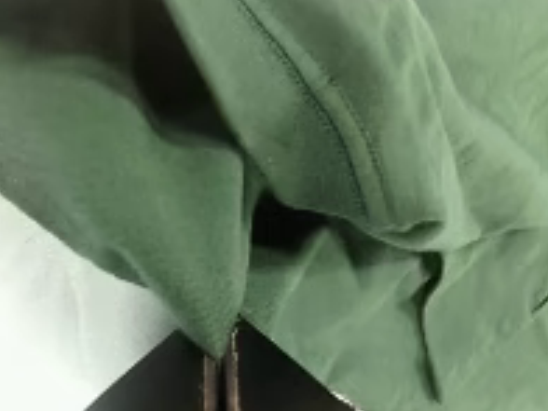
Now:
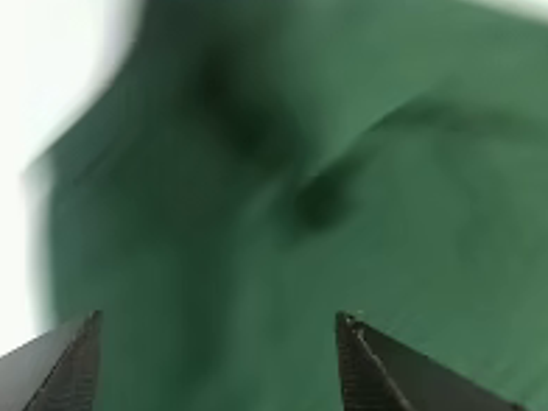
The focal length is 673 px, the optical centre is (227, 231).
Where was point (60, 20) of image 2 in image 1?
out of view
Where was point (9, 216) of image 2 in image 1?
out of view
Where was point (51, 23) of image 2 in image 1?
out of view
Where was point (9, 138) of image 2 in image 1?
out of view
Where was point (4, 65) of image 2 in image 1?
out of view
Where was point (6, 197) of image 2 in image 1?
out of view
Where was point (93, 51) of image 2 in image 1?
out of view
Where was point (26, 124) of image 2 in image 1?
out of view
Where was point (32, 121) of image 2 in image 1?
out of view
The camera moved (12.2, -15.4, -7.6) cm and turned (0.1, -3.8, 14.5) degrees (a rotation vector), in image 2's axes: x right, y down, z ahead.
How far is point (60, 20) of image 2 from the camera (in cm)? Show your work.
In image 1: out of view, so can't triangulate
Depth by eye ≈ 31.1 cm
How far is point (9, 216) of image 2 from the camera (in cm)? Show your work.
In image 1: out of view, so can't triangulate
Depth by eye ≈ 31.2 cm
